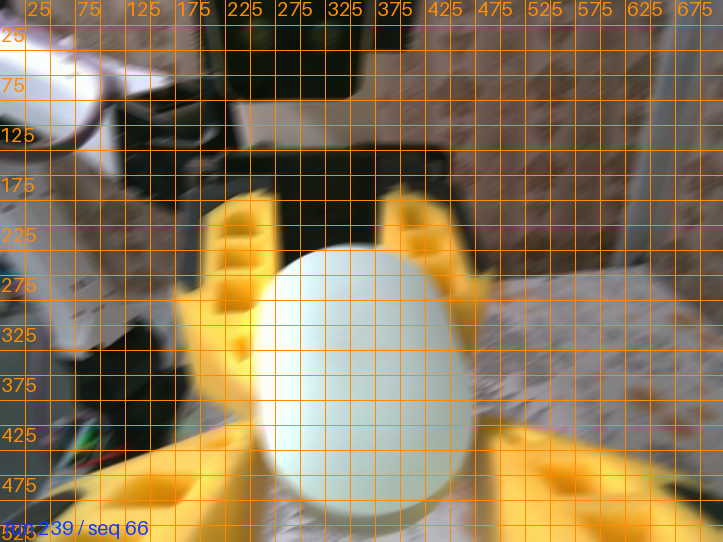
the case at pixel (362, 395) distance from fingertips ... 0.9 in.
